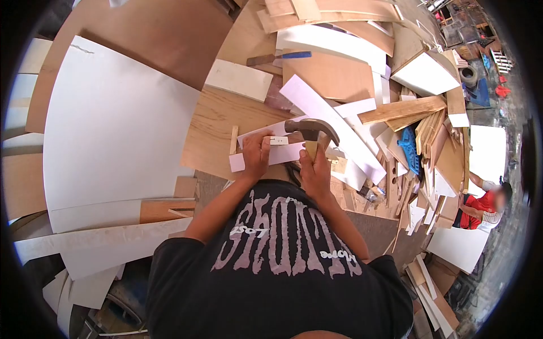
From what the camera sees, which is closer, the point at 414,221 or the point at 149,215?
the point at 414,221

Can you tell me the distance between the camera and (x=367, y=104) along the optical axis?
1.928 ft

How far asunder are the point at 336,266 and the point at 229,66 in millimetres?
688

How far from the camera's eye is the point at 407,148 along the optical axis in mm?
592

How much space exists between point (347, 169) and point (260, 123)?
399 millimetres

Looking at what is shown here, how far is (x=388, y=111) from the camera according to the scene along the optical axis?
57.9 cm

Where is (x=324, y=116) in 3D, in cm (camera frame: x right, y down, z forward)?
(19.6, -16.7, 58.1)

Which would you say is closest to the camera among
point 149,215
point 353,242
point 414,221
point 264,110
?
point 353,242

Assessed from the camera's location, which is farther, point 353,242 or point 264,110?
point 264,110

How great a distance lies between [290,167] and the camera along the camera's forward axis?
2.177 ft

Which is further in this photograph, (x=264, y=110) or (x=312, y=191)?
(x=264, y=110)

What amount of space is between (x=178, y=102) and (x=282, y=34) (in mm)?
838

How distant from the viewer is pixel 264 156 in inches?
18.30

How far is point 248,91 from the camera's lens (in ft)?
1.97

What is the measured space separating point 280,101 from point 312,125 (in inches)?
11.15

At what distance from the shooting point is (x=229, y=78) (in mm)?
586

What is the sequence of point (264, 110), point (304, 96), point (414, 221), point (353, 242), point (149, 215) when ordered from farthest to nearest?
point (149, 215)
point (414, 221)
point (264, 110)
point (304, 96)
point (353, 242)

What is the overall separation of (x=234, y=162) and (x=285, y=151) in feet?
0.62

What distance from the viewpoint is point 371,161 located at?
66.0 cm

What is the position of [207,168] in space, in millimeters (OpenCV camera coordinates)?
(-228, 20, 614)

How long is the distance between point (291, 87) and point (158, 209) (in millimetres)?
1179

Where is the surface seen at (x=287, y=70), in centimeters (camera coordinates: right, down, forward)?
(6.6, -34.3, 57.5)

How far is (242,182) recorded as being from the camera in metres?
0.47
